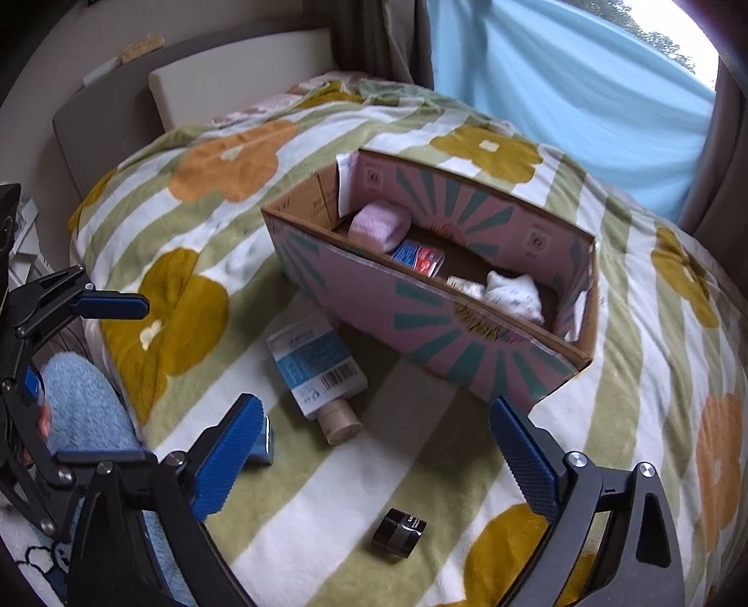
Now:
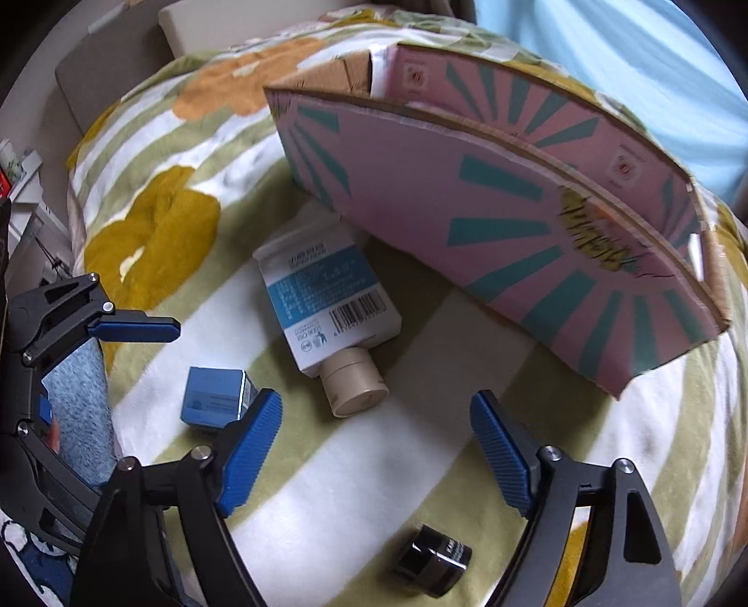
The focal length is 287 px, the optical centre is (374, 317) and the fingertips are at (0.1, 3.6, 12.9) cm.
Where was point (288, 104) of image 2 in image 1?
[281, 228]
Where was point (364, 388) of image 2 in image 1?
[346, 423]
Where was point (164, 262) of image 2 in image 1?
[186, 336]
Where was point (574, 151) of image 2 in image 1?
[495, 235]
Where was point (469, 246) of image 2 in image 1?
[407, 330]
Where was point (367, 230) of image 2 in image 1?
[340, 317]
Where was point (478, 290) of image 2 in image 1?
[417, 356]
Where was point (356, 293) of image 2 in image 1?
[337, 364]
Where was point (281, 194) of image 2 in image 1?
[275, 285]
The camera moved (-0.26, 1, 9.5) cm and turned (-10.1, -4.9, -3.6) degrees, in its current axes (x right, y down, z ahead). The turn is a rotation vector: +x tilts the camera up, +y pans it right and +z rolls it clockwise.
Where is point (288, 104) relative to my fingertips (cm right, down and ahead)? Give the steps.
In image 1: (281, 228)
Lens distortion: too large to triangulate
Depth by eye: about 14.8 cm
Right of the camera: about -5.9 cm
Down from the camera: about -14.4 cm
From the fingertips = (right, down, depth) - fingertips = (-5.9, -14.4, 14.8) - (0.1, 3.6, 12.9) = (-6.0, -18.0, 1.9) cm
Between the fingers? no
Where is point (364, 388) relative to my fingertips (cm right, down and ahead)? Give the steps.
In image 1: (346, 423)
Lens distortion: too large to triangulate
Depth by eye: about 14.9 cm
Right of the camera = (x - centre x) * depth / focal length = (364 - 374) * 14.9 / 287 = -0.5 cm
Down from the camera = (y - centre y) * depth / focal length = (388 - 317) * 14.9 / 287 = 3.7 cm
From the fingertips = (right, down, depth) - fingertips = (-0.5, 3.7, 14.9) - (0.1, 3.6, 12.9) = (-0.6, 0.1, 2.0) cm
Between the fingers? no
